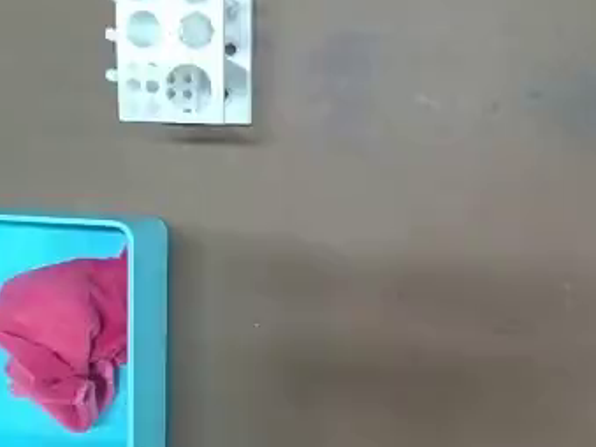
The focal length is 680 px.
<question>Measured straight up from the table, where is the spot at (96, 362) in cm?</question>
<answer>around 3.4 cm</answer>
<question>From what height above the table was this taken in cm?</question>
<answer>around 55.2 cm</answer>
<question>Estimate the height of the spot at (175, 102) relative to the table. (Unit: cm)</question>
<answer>around 9.4 cm</answer>
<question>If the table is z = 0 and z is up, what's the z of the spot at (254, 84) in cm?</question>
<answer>around 0.0 cm</answer>
